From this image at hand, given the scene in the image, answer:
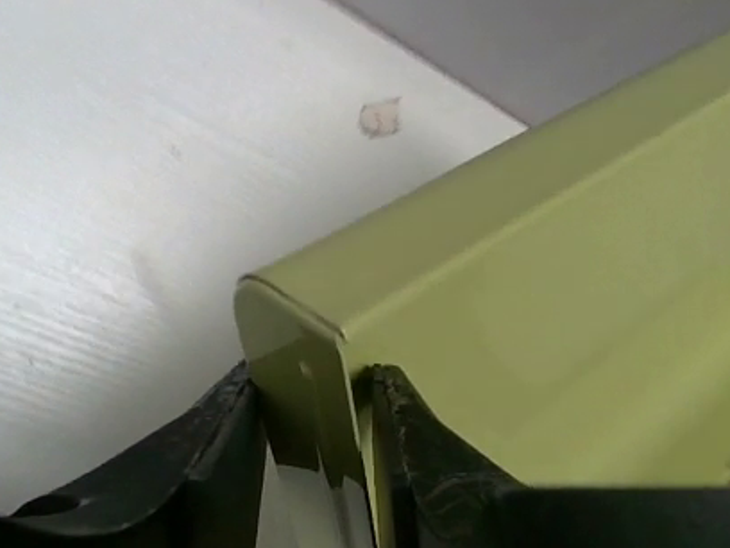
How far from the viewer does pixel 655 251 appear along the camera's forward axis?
0.786 ft

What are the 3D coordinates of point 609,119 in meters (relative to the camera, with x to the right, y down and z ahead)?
(0.054, -0.034, 0.159)

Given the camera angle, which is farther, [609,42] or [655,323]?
[609,42]

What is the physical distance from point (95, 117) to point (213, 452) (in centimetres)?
28.1

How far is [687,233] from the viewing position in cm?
24.9

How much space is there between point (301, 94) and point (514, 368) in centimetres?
23.1

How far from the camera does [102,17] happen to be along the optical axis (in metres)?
0.344

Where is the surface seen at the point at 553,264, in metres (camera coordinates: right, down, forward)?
(0.055, -0.003, 0.207)

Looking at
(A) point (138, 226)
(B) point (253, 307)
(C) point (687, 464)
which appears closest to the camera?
(B) point (253, 307)

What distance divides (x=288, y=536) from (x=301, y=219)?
16.2 centimetres

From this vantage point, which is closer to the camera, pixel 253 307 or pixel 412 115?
pixel 253 307

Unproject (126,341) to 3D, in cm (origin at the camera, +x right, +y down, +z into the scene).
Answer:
(-11.1, 3.1, 32.3)

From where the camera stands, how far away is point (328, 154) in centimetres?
38.9

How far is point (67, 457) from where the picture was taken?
30.3 cm

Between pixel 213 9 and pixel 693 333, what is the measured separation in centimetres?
28.1

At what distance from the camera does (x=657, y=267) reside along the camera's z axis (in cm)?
24.3

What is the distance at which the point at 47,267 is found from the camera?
313 millimetres

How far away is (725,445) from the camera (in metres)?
0.249

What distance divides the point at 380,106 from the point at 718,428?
24.9cm

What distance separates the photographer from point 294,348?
0.119 meters

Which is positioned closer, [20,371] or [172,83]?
[20,371]

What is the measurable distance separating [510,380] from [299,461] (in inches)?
3.75

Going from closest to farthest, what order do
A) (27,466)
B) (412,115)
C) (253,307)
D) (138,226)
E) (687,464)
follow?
(253,307) → (687,464) → (27,466) → (138,226) → (412,115)
